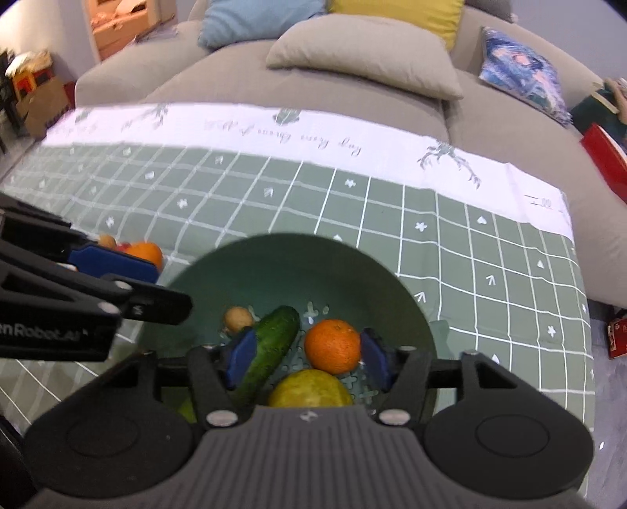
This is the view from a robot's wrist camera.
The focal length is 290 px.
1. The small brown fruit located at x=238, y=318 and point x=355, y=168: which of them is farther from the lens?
point x=355, y=168
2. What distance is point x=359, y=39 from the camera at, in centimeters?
51.5
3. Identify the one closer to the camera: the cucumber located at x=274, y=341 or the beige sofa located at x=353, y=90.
cucumber
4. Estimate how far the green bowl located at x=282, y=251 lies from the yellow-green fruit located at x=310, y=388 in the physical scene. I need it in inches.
4.0
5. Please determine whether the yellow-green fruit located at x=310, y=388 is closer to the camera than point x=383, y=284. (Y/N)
Y.
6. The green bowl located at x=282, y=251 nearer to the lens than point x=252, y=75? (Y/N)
Y.
